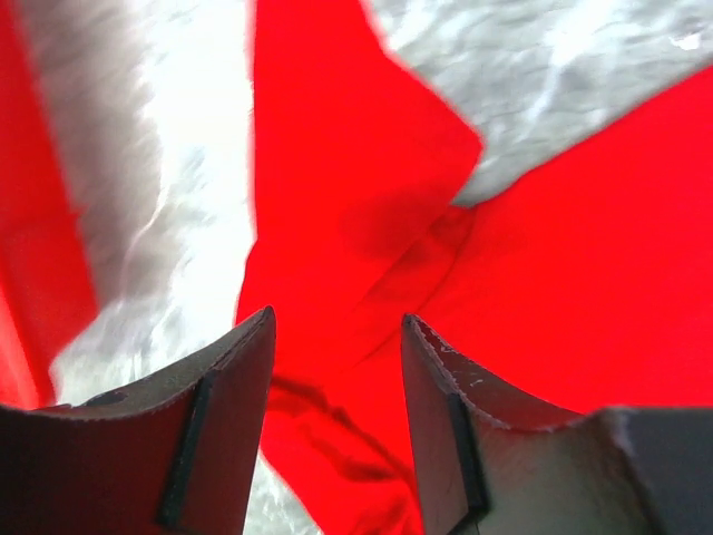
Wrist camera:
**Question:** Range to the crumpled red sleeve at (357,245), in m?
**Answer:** Around 0.213 meters.

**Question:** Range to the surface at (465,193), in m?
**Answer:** Around 0.207 meters.

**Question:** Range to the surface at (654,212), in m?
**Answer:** Around 0.209 meters.

